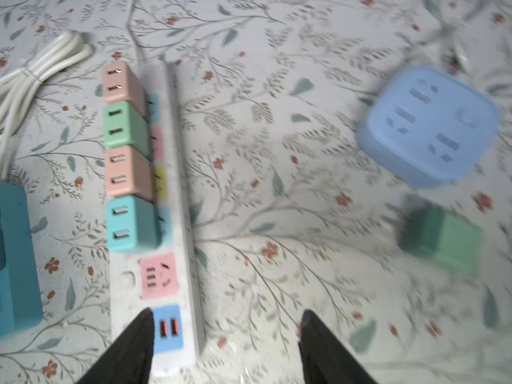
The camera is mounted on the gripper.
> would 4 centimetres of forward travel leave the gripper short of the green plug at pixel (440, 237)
Yes
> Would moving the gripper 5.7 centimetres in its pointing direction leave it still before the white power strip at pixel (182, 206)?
Yes
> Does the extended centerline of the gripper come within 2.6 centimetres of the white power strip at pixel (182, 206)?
No
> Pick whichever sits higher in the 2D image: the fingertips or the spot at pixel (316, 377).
The fingertips
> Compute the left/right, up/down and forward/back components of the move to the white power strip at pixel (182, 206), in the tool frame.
4.3 centimetres left, 2.6 centimetres down, 13.5 centimetres forward
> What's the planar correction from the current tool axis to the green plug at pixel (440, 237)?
18.2 centimetres right, 3.0 centimetres down
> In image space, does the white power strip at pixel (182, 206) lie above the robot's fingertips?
Yes
